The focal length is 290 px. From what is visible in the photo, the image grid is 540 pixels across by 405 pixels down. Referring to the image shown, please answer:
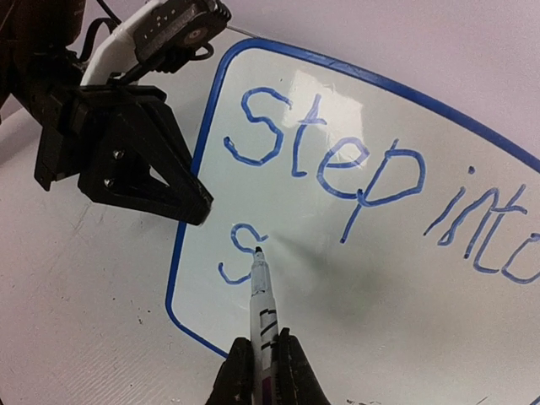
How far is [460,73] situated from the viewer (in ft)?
1.28

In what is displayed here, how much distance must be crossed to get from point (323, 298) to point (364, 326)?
29mm

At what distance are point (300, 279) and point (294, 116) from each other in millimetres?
86

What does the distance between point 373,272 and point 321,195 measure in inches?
1.89

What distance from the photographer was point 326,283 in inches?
5.89

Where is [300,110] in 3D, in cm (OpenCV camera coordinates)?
(1.7, -4.3, 13.0)

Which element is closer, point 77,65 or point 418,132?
point 418,132

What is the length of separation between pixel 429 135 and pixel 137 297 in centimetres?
25.8

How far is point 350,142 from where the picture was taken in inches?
4.95

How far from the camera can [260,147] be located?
143mm

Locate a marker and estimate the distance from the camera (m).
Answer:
[261, 295], 0.107 m

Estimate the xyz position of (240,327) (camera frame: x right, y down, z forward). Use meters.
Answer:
(-0.016, 0.083, 0.183)

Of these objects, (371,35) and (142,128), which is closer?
(142,128)

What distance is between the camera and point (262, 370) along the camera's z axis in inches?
3.01

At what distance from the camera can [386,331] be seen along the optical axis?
14.4cm

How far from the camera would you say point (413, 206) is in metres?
0.12

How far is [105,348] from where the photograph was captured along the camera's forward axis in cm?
21.0

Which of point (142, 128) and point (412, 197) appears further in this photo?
point (142, 128)
